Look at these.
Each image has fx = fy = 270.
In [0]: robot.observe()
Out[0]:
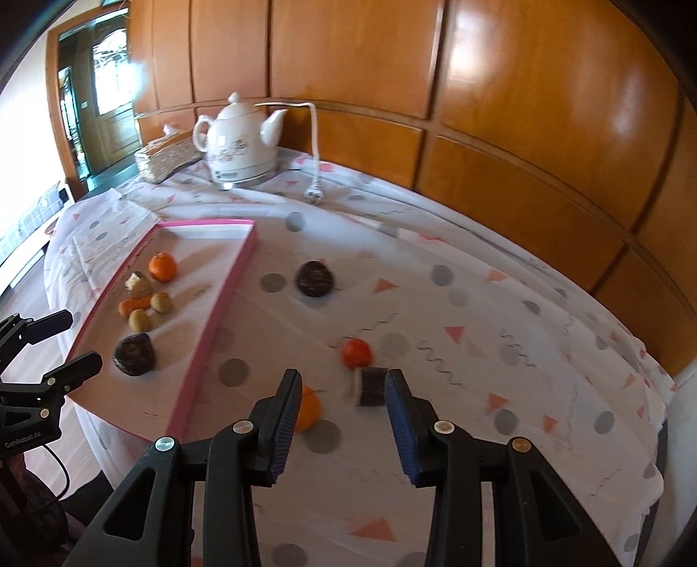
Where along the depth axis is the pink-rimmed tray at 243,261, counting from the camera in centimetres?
31.8 cm
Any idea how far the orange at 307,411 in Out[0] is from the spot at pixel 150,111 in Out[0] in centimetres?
141.5 cm
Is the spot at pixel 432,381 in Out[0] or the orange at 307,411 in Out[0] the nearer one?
the orange at 307,411 in Out[0]
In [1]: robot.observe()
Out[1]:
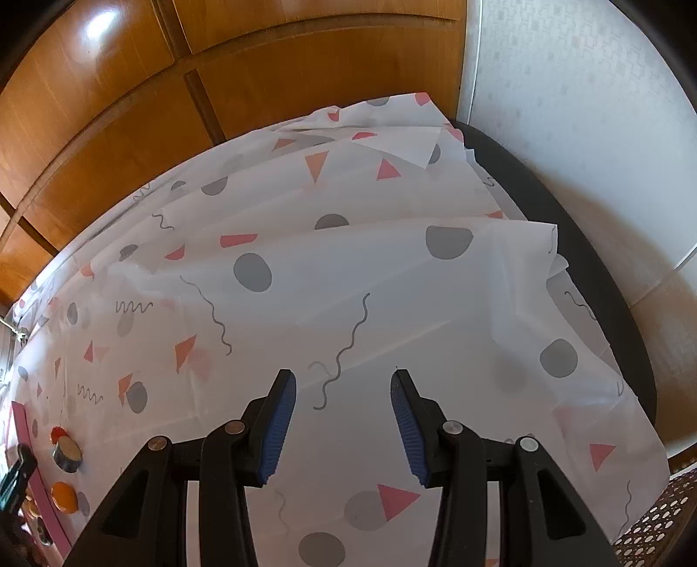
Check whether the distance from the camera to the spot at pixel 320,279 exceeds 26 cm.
no
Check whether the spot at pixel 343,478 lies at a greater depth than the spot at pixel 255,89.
no
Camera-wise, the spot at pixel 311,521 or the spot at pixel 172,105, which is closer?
the spot at pixel 311,521
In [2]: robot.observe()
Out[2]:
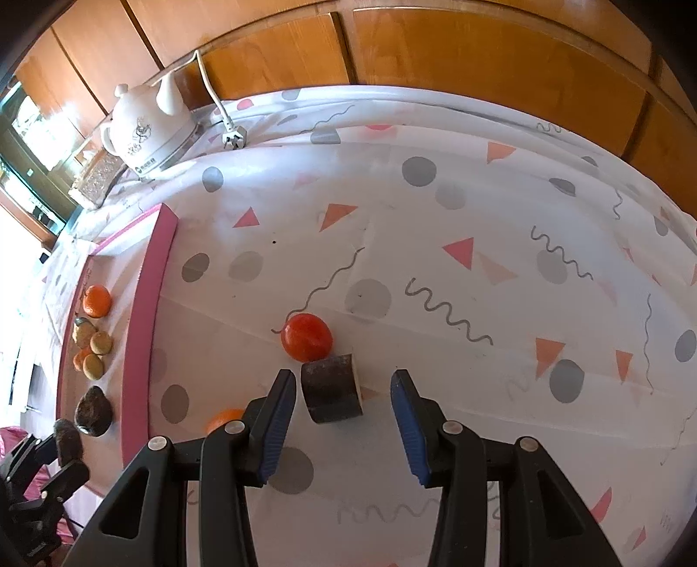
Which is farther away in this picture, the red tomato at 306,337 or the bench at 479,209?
the bench
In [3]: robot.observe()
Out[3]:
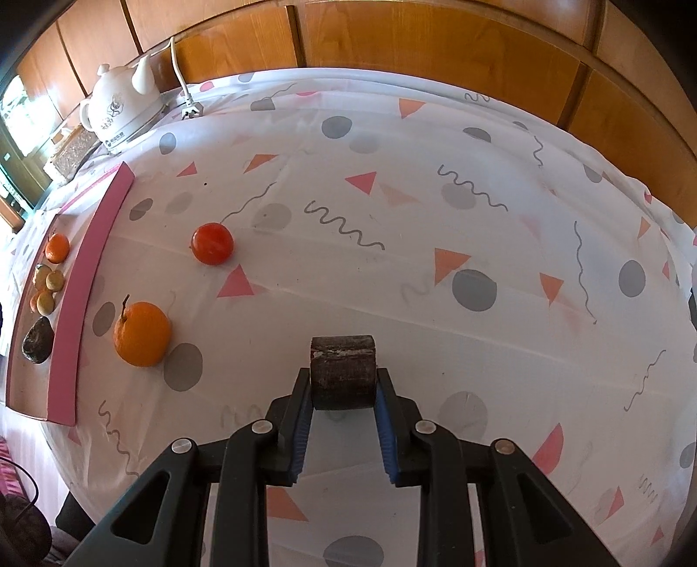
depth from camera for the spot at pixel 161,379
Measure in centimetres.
13.8 cm
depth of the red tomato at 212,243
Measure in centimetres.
15.8 cm
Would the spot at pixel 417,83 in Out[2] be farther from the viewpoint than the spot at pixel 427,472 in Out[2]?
yes
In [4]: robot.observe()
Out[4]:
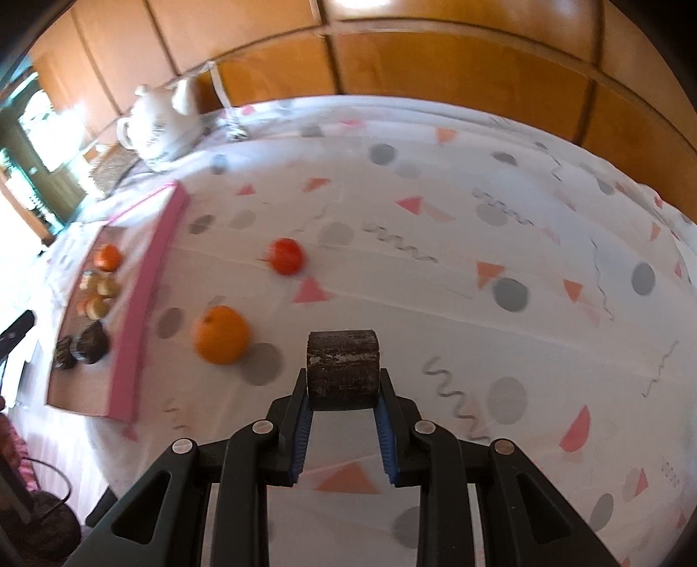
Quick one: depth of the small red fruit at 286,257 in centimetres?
19.7 cm
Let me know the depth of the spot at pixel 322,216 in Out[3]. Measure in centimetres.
18.6 cm
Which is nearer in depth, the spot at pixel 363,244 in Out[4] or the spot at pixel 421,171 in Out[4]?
the spot at pixel 363,244 in Out[4]
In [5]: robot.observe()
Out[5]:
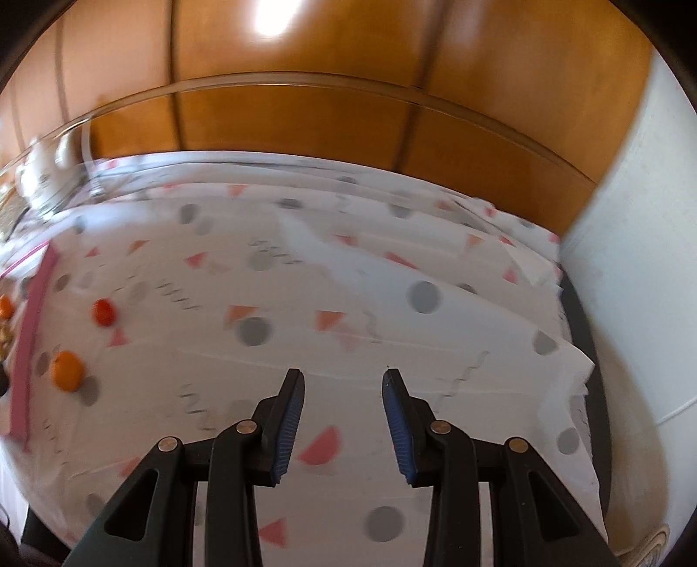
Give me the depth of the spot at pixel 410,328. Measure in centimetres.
25.3 cm
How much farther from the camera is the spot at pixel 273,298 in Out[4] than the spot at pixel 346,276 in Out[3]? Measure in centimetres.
3.8 cm
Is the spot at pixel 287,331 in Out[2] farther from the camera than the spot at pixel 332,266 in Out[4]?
no
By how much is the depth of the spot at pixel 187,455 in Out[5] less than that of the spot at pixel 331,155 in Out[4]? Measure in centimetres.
21.6 cm
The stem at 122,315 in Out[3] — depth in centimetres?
12.1 cm
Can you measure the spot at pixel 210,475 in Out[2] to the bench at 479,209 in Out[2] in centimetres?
23.4 cm
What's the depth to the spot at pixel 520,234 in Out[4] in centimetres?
19.8 cm
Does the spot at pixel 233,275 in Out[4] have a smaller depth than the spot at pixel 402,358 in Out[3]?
no
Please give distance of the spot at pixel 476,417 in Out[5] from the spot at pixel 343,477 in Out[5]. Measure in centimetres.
13.2 cm
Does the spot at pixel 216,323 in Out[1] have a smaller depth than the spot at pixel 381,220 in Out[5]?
yes
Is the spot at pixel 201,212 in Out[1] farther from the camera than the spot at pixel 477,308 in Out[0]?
no
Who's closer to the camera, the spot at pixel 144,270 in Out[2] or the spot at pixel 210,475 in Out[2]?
the spot at pixel 210,475 in Out[2]
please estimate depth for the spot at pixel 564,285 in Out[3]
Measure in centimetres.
15.1 cm
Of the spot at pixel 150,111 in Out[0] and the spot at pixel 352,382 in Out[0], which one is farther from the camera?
the spot at pixel 150,111 in Out[0]
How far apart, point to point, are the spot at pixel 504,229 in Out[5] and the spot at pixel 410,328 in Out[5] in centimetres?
23.8 cm
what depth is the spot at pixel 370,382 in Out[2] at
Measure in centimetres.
15.6 cm
